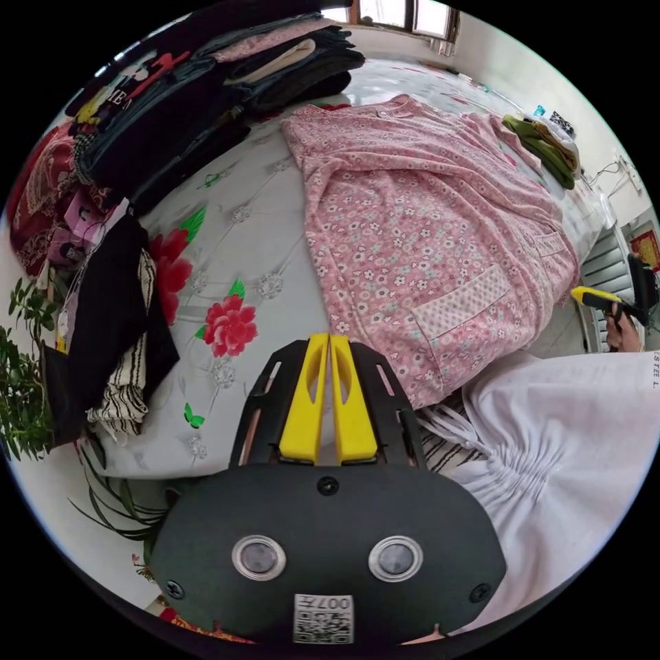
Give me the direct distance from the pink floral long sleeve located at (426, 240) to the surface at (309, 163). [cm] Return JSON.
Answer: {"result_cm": 22.6}
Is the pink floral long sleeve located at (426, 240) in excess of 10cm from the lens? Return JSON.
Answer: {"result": true}
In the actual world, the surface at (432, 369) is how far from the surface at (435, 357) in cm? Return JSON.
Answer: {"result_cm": 1.8}
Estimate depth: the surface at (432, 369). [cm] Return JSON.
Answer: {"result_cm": 21.6}
